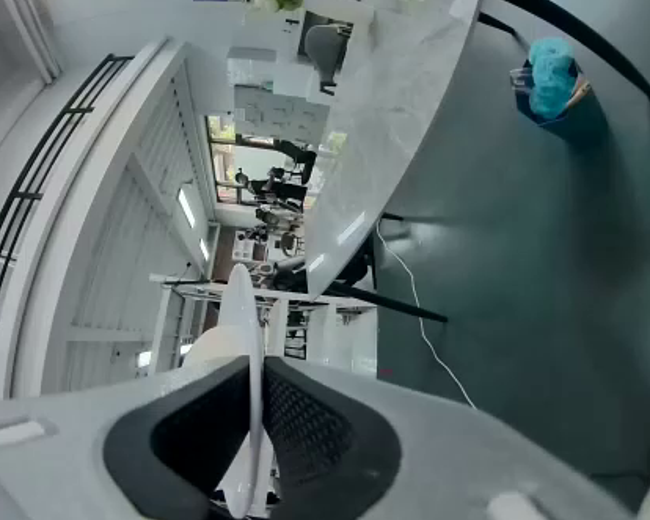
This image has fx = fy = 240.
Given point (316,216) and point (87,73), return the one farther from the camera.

point (87,73)

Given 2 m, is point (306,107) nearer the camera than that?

nope

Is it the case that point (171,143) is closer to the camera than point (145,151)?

nope

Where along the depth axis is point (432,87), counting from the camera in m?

0.35 m

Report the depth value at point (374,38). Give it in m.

0.54 m

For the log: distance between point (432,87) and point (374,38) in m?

0.39 m

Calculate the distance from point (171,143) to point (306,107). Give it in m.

2.33 m

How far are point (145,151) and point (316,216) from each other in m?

2.91 m

